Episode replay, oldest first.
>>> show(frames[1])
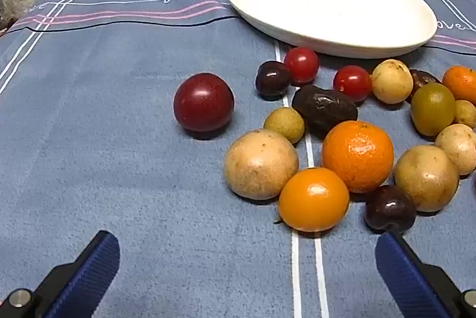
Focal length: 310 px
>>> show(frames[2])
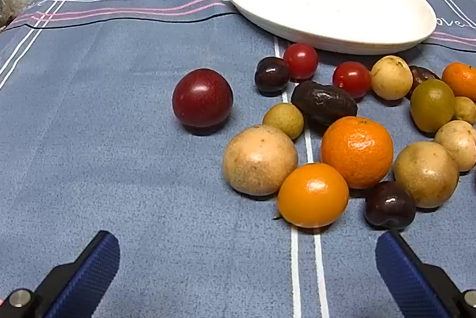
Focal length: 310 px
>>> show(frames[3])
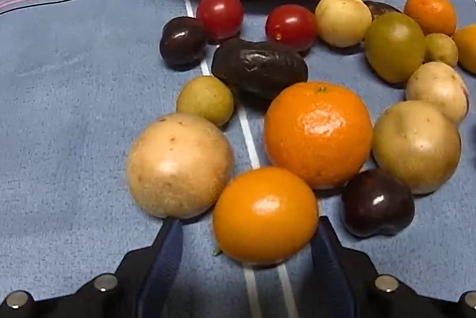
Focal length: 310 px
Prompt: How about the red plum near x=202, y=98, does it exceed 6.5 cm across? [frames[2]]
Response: Nope.

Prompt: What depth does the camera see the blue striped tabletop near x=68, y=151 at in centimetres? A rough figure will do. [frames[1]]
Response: 21 cm.

